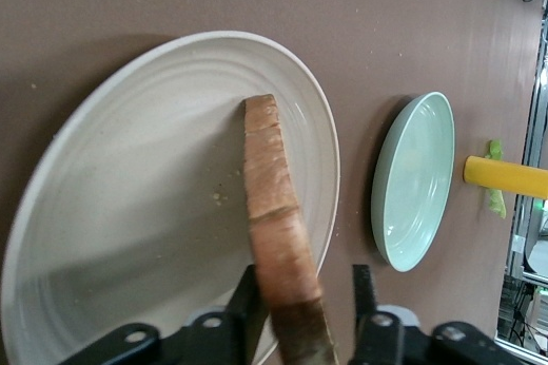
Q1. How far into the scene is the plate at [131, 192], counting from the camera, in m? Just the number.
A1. 0.185

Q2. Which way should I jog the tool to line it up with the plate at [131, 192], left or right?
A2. left

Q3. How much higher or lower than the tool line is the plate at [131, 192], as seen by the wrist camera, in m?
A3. up by 0.033

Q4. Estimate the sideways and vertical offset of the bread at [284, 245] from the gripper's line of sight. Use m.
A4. left by 0.008, up by 0.023

